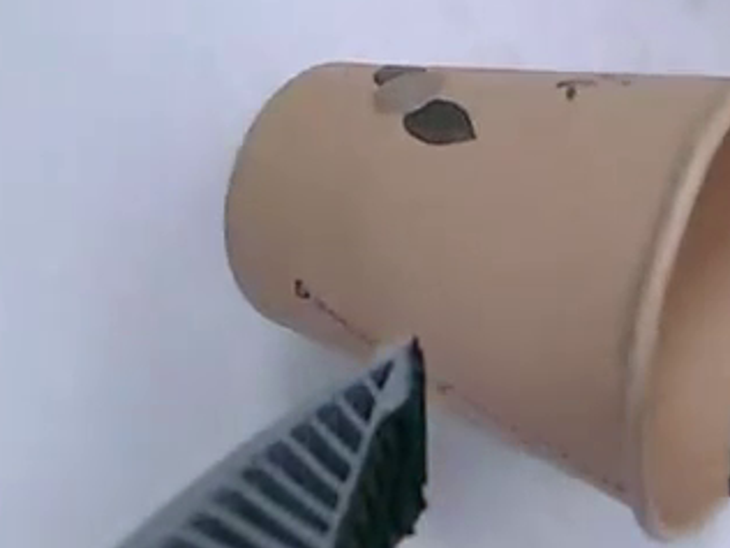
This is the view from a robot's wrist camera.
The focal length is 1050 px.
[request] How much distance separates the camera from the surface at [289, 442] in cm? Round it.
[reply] About 11 cm.
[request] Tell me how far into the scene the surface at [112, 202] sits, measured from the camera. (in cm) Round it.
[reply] About 25 cm.
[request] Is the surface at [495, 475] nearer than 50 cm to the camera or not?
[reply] Yes.
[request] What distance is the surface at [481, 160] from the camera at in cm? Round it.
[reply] About 15 cm.
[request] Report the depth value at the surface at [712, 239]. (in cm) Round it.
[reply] About 17 cm.
